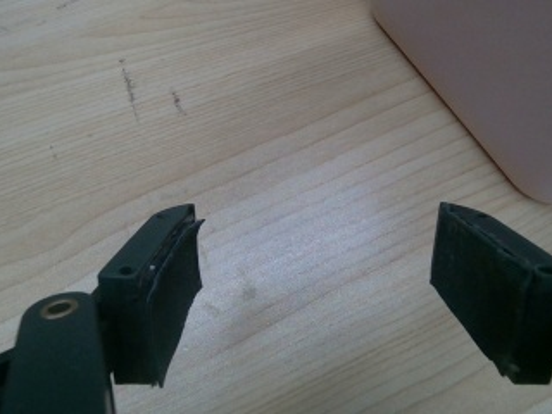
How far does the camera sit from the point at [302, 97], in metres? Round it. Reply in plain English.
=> Measured from the camera, the point at [302, 97] is 0.18 m away.
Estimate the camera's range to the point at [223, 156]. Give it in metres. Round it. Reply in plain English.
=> The estimated depth of the point at [223, 156] from the camera is 0.17 m.
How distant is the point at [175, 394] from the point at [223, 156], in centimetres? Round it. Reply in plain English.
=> Going straight from the point at [223, 156] to the point at [175, 394] covers 10 cm.
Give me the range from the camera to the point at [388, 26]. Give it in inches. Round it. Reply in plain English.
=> The camera is separated from the point at [388, 26] by 7 in.
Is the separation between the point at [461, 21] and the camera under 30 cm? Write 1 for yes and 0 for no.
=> 1
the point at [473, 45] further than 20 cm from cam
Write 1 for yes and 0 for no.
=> 0
